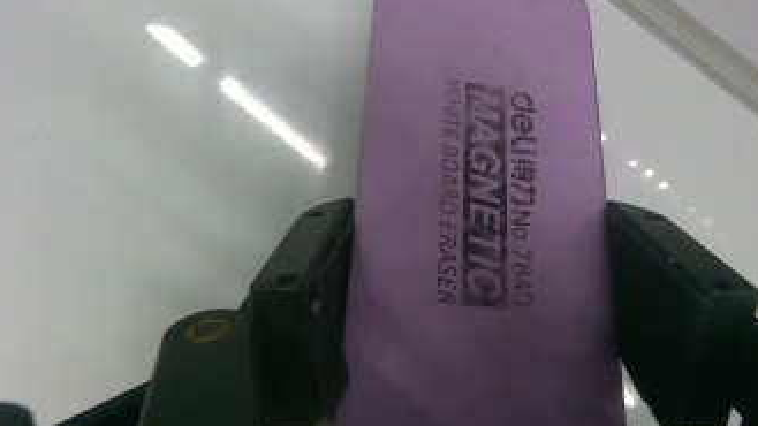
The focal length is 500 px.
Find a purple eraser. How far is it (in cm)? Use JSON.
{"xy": [480, 408], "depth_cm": 7.7}
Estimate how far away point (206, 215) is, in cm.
11.1
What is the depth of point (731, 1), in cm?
19.9
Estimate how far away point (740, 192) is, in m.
0.16
